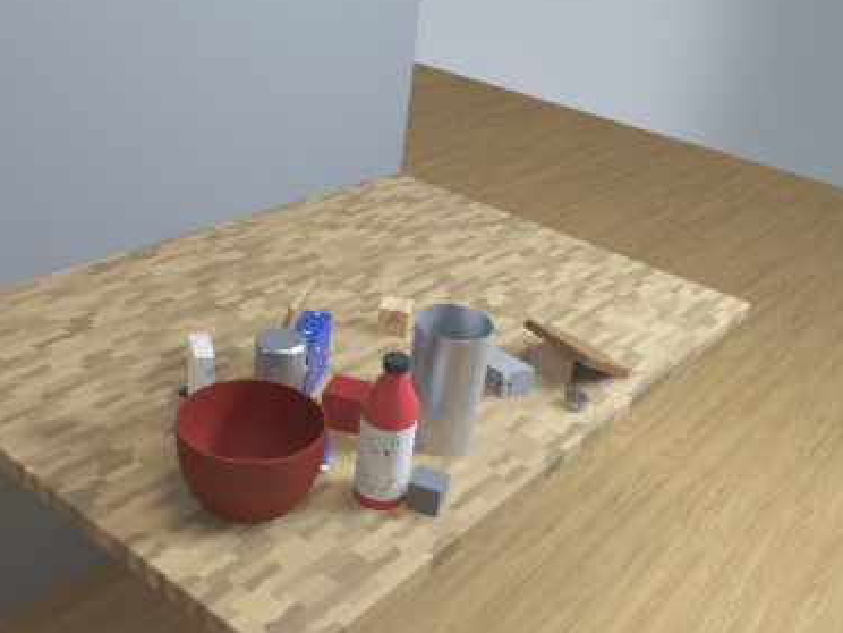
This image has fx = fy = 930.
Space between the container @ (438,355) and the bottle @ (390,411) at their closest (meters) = 0.08
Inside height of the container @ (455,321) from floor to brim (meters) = 0.17
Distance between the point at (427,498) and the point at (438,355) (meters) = 0.18
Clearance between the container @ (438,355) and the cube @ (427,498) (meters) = 0.08
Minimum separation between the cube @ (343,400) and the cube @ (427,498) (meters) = 0.13
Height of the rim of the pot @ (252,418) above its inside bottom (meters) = 0.10
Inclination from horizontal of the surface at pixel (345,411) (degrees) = 89
